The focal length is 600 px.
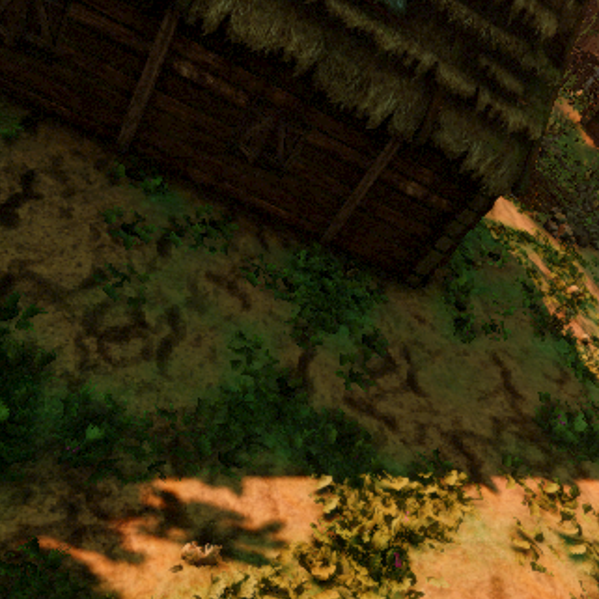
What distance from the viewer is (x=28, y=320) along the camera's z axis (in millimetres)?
8091

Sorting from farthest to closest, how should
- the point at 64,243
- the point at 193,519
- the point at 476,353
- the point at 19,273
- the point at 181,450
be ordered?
the point at 476,353
the point at 64,243
the point at 19,273
the point at 181,450
the point at 193,519

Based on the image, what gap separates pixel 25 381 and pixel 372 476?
4.41m

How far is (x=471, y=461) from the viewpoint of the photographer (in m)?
8.96

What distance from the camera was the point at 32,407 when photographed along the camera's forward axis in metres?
7.42

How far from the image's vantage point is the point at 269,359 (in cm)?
932

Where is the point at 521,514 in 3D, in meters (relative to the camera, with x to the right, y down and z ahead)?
(3.13, 2.98, 8.15)

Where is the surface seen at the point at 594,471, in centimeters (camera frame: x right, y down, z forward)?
(494, 286, 949)

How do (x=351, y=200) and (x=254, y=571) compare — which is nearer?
(x=254, y=571)

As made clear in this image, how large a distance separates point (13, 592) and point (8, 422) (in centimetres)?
217

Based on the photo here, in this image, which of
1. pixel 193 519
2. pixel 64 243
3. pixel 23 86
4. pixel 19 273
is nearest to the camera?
pixel 193 519

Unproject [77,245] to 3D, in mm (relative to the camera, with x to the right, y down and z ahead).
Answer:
(-3080, -818, 9157)

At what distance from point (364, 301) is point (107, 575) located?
6.58m

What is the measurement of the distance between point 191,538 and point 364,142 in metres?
6.77

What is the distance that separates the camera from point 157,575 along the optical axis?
6.14 m

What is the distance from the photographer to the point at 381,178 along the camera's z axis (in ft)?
35.4

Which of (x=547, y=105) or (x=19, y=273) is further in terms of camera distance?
(x=547, y=105)

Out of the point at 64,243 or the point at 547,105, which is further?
the point at 547,105

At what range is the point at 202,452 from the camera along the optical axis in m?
7.84

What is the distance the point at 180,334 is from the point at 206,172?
3.58 meters

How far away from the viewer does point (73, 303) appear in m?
8.52

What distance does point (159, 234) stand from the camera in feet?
32.9

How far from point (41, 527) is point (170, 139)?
662 cm
